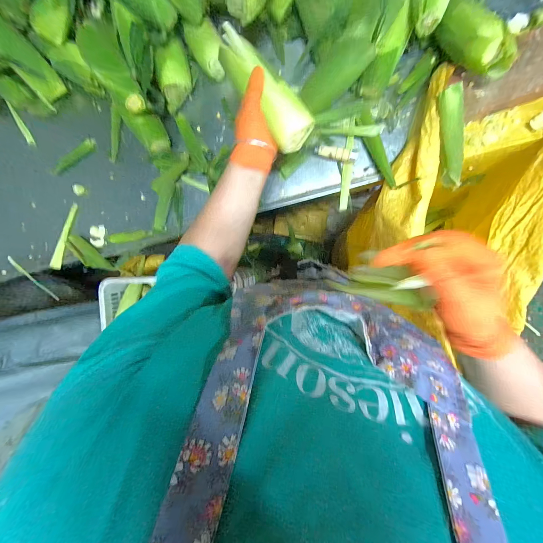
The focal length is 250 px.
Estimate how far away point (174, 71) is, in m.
0.560
